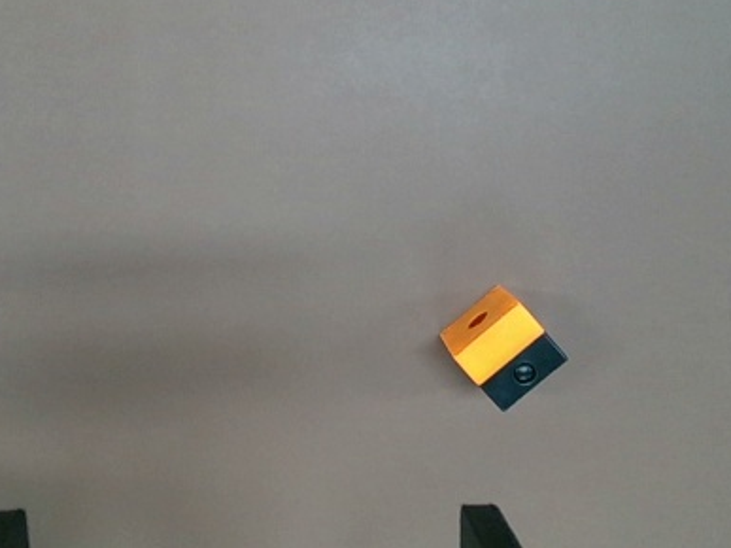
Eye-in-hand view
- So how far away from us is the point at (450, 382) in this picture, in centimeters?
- I'd say 70.5 cm.
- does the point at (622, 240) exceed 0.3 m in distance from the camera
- yes
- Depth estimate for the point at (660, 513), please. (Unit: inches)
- That's 29.3 in.
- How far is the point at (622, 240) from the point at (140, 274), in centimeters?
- It comes to 44.3 cm.
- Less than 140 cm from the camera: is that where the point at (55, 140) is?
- yes
